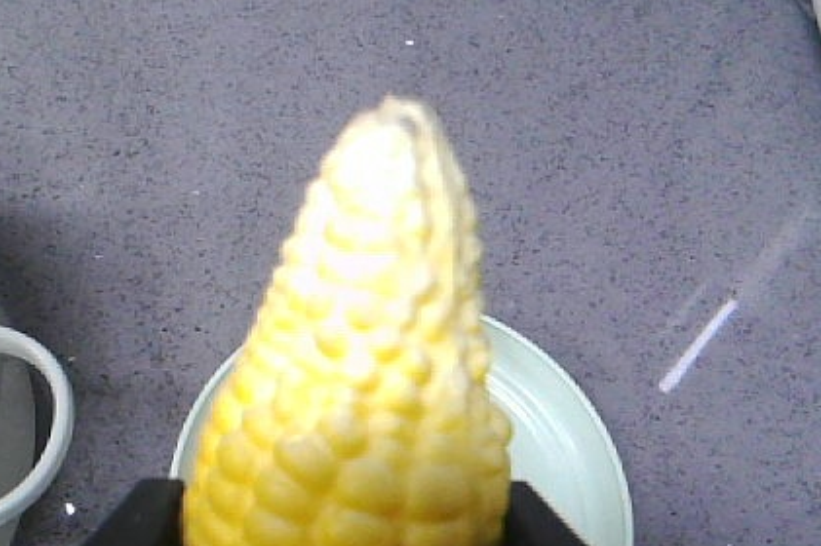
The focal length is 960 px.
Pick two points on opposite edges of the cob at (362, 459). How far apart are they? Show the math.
True size ≈ 3.4 cm
Edges: (200, 448), (507, 470)
Apparent size = √((507 − 200)² + (470 − 448)²) = 308 px
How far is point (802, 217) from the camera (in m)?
0.488
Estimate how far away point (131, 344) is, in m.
0.440
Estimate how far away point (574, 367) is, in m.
0.442
